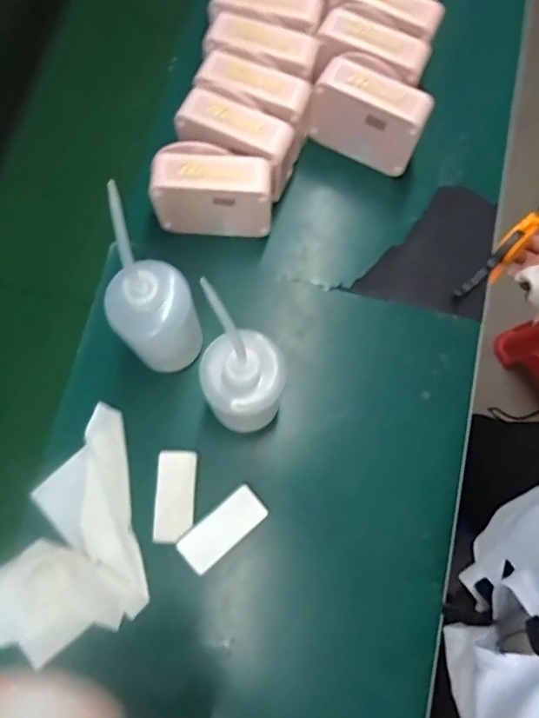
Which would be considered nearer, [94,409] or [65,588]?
[65,588]

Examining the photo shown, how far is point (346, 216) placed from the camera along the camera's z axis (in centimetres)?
65.7

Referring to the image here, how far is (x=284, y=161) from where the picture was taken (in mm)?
591

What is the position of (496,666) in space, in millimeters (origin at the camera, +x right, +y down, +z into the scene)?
(117, 159, 276)

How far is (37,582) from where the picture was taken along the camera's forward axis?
53.3 cm

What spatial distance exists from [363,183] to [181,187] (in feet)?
0.80

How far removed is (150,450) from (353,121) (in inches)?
16.89

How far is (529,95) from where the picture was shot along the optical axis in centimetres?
142.3

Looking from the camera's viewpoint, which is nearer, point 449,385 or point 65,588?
point 65,588

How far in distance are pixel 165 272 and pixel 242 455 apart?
0.706 feet

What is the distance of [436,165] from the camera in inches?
25.80

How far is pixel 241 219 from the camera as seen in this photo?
0.60 m

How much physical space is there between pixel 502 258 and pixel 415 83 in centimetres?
21.8

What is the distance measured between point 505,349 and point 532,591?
1.11 metres

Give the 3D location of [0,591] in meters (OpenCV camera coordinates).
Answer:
(-0.266, 0.230, 0.529)

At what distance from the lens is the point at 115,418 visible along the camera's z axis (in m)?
0.58

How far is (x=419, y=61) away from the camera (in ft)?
1.92

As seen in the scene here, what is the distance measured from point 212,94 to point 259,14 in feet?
0.37

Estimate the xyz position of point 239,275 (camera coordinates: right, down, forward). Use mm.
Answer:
(-35, -96, 620)

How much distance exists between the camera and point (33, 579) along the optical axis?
1.748 ft
